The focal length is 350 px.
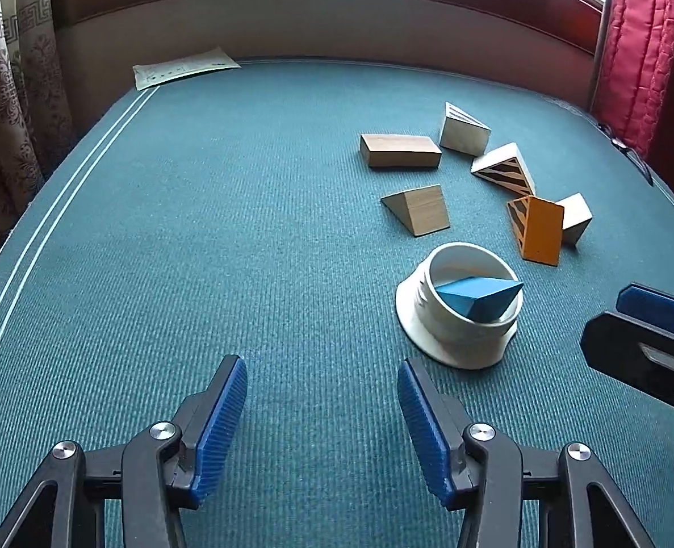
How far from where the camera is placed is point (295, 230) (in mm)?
196

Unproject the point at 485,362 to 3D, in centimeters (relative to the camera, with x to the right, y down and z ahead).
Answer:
(6.7, 4.0, 14.5)

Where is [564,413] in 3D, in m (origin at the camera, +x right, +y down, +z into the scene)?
(0.109, 0.066, 0.131)

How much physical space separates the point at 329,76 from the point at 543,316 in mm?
378

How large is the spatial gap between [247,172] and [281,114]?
109mm

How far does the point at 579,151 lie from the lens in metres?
0.349

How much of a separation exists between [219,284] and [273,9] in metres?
0.499

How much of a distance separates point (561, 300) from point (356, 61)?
45.9cm

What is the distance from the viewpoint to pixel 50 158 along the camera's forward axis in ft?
1.504

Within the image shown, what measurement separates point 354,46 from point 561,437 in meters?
0.580

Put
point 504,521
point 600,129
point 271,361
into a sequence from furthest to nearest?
point 600,129, point 271,361, point 504,521

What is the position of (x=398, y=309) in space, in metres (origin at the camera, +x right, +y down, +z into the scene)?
(0.029, 0.017, 0.162)

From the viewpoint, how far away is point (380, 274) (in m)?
0.179

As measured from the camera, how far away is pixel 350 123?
11.82 inches

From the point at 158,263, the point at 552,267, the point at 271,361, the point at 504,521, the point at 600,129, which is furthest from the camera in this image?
the point at 600,129

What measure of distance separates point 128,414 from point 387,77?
1.536 feet

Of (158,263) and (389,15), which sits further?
(389,15)

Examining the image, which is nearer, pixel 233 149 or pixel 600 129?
pixel 233 149

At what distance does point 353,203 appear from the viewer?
8.59 inches

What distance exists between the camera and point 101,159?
0.239 meters

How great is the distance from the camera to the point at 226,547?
88mm

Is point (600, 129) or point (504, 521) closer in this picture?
point (504, 521)

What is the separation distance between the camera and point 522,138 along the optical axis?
1.102 ft
